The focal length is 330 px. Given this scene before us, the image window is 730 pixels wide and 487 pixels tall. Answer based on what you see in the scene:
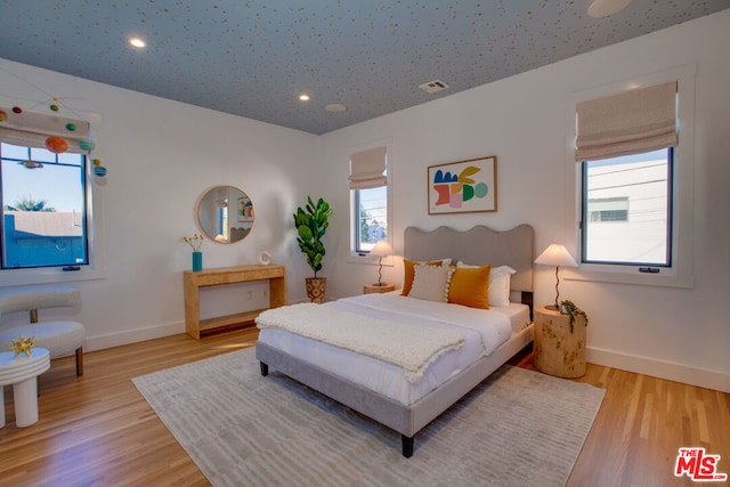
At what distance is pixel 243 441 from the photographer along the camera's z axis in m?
2.08

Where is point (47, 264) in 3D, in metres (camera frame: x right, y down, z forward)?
(-3.35, 0.22, 3.51)

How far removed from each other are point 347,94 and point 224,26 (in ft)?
5.38

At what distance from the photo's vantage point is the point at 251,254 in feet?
16.5

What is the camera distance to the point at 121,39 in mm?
2844

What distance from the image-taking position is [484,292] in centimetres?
323

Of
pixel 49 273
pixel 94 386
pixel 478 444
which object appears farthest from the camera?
pixel 49 273

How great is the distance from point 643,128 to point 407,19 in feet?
7.25

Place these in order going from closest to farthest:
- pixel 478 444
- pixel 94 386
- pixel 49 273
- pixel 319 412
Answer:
1. pixel 478 444
2. pixel 319 412
3. pixel 94 386
4. pixel 49 273

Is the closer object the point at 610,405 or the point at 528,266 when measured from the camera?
the point at 610,405

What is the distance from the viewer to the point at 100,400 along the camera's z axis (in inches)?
103

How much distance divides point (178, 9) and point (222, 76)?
1089mm

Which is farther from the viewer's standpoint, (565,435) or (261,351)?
(261,351)

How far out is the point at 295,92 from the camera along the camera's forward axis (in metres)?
3.99

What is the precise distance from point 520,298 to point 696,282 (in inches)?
53.8

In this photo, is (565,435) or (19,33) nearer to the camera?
(565,435)

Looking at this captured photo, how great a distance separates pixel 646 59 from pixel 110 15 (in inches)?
173

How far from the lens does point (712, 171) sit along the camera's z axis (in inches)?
103

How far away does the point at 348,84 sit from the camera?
3.78 m

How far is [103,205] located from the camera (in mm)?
3719

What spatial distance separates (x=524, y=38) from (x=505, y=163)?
4.02 feet

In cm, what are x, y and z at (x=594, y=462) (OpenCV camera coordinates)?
(129, 123, 187)

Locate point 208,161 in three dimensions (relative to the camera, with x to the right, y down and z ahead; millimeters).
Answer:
(-2142, -1121, 4551)
